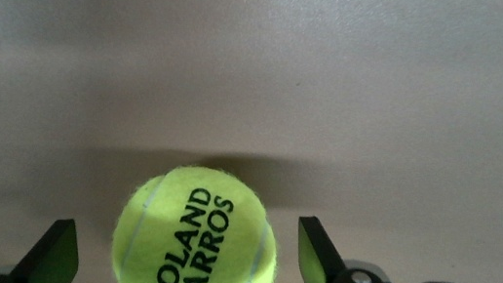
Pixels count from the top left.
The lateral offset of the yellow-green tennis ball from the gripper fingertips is 0.4cm to the right.
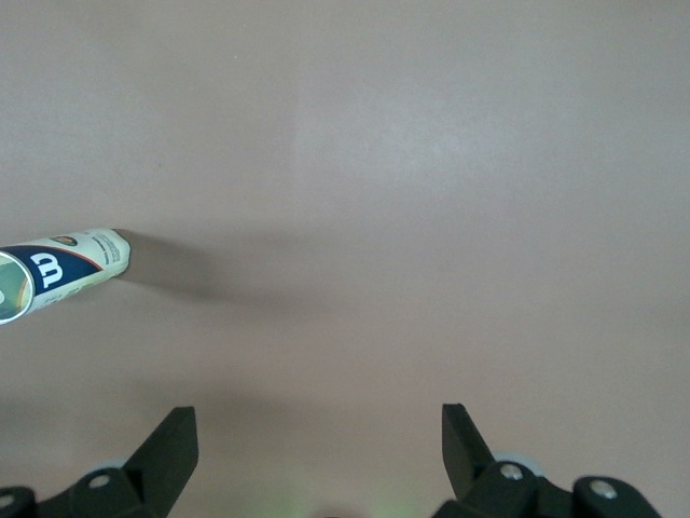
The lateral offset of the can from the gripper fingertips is 30.3cm to the left.
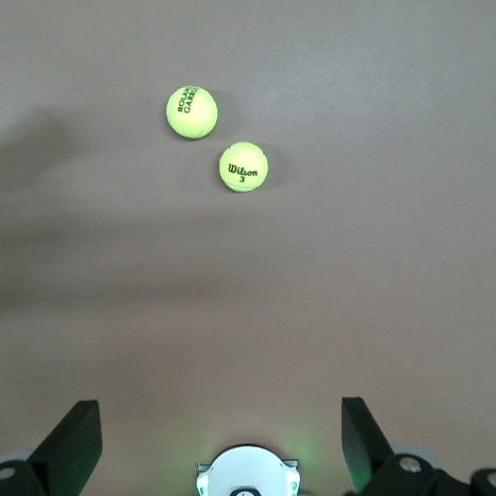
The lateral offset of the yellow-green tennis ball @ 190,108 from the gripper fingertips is 6.0cm to the left.
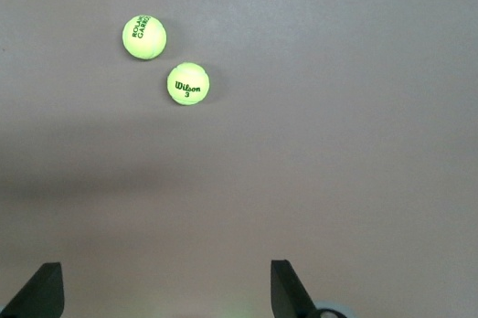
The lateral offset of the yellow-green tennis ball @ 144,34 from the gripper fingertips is 5.4cm to the left.
